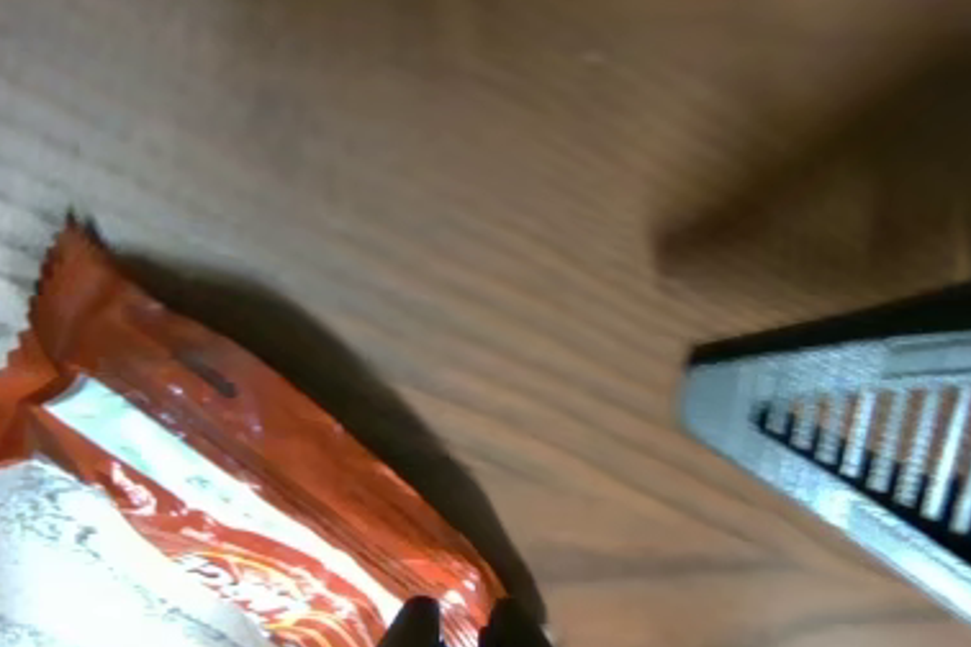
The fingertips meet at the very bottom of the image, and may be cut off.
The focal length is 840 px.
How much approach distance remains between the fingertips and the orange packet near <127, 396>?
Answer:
approx. 0.061m
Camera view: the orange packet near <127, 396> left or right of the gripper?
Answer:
left
